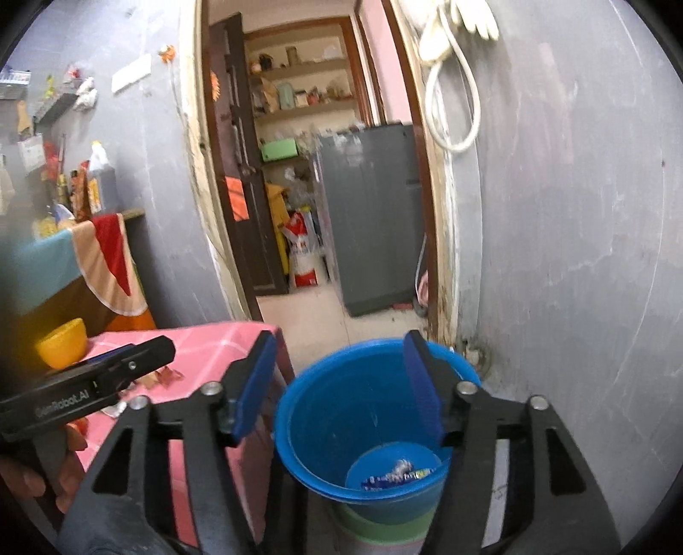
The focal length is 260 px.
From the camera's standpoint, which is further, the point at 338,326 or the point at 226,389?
the point at 338,326

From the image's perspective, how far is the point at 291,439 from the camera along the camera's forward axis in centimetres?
27.8

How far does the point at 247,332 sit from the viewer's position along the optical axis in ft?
1.16

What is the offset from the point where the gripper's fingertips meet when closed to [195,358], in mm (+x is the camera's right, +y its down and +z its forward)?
(-188, 79, 168)

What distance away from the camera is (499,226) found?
645 mm

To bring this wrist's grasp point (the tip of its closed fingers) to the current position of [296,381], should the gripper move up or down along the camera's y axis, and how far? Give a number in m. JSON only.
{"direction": "down", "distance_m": 0.129}

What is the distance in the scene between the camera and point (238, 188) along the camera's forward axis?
143.7 cm

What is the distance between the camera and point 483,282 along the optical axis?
795 mm

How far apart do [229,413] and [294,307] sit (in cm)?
145.0

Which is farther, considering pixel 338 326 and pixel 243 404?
pixel 338 326

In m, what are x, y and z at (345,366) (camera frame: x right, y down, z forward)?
(0.013, 0.154, 0.404)

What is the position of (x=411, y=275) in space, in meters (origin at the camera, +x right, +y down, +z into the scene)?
(0.356, 0.020, 1.220)

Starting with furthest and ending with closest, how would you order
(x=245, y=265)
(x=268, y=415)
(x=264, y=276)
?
1. (x=264, y=276)
2. (x=245, y=265)
3. (x=268, y=415)

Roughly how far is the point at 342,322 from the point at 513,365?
0.82 meters

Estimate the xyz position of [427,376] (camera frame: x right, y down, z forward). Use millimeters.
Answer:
(33, 38, 85)

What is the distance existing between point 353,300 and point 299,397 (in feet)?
2.94

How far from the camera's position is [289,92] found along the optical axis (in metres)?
1.63

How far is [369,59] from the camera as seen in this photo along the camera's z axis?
1.40 m

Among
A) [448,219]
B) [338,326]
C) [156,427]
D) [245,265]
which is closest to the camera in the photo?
[156,427]

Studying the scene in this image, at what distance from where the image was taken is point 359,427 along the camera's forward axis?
0.44 metres

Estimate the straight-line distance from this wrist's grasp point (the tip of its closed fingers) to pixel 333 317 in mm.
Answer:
1203

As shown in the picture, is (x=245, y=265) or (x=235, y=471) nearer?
(x=235, y=471)

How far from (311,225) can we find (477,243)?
1.11m

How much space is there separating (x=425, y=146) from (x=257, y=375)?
0.82 metres

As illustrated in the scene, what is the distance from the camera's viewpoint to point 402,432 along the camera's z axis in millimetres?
447

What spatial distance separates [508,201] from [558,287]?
0.27 metres

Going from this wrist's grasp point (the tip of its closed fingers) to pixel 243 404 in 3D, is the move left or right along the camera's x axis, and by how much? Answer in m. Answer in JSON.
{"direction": "left", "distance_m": 0.032}
